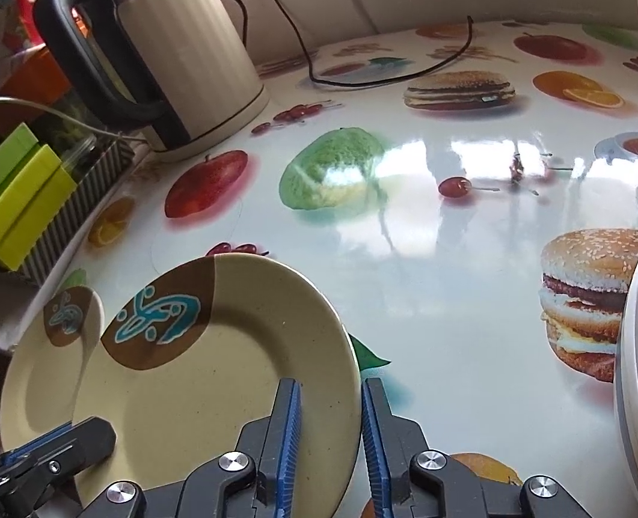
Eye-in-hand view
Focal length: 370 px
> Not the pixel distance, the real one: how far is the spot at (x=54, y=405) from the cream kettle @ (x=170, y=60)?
29.8 cm
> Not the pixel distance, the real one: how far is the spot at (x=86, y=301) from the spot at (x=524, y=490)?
27.4 cm
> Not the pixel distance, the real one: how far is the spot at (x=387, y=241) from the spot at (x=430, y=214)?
2.9 cm
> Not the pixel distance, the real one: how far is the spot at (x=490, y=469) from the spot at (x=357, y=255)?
12.1 cm
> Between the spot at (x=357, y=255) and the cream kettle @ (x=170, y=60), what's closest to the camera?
the spot at (x=357, y=255)
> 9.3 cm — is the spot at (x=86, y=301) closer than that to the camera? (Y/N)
N
